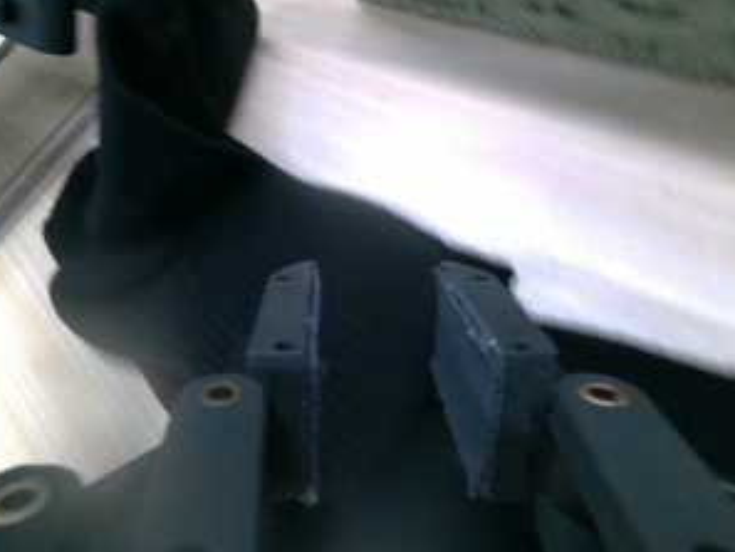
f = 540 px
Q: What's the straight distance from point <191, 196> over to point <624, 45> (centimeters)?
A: 14.3 centimeters
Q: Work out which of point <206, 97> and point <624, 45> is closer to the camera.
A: point <624, 45>
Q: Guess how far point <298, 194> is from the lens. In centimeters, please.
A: 17.9 centimeters
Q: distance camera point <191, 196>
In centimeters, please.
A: 18.3 centimeters
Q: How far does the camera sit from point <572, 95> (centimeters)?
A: 16.6 centimeters
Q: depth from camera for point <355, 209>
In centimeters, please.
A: 17.0 centimeters
